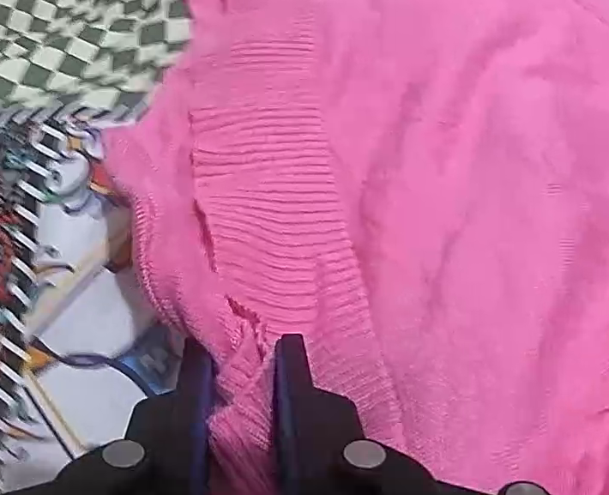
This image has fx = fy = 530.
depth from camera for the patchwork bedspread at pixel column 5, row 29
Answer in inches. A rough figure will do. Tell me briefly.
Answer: I'd say 11 in.
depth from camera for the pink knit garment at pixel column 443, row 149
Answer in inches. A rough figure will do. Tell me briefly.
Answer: I'd say 7 in.
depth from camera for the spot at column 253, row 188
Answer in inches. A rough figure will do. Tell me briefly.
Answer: I'd say 6 in.
